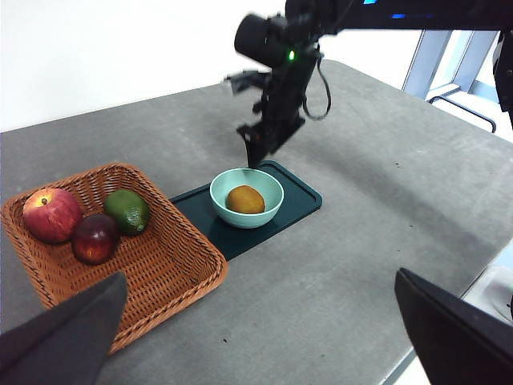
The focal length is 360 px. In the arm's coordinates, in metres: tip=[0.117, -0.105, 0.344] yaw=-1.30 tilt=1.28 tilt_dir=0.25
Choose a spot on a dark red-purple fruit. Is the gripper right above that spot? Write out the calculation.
Dark red-purple fruit: pixel (94, 240)
Where the gripper would land: below the picture
Error right in the picture ~ -0.200 m
Error up in the picture ~ 0.261 m
Picture right, in the arm's axes = (cos(yaw), sin(yaw)) = (cos(-1.30), sin(-1.30)) = (0.267, -0.964)
Picture up, in the arm's axes = (-sin(yaw), cos(yaw)) = (0.964, 0.267)
Move = error right * picture right + error up * picture up = -0.200 * (0.267, -0.964) + 0.261 * (0.964, 0.267) = (0.198, 0.262) m
Goal = tip + move = (0.117, -0.105) + (0.198, 0.262) = (0.315, 0.157) m
Length of the move = sqrt(0.198**2 + 0.262**2) = 0.328 m
Lined up (within 0.02 m)? 0.328 >= 0.02, so no
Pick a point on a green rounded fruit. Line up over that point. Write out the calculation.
Green rounded fruit: pixel (127, 212)
Where the gripper would land: below the picture
Error right in the picture ~ -0.173 m
Error up in the picture ~ 0.318 m
Picture right, in the arm's axes = (cos(yaw), sin(yaw)) = (cos(-1.30), sin(-1.30)) = (0.267, -0.964)
Picture up, in the arm's axes = (-sin(yaw), cos(yaw)) = (0.964, 0.267)
Move = error right * picture right + error up * picture up = -0.173 * (0.267, -0.964) + 0.318 * (0.964, 0.267) = (0.260, 0.252) m
Goal = tip + move = (0.117, -0.105) + (0.260, 0.252) = (0.377, 0.147) m
Length of the move = sqrt(0.260**2 + 0.252**2) = 0.362 m
Lined up to begin with (within 0.02 m)? 0.362 >= 0.02, so no
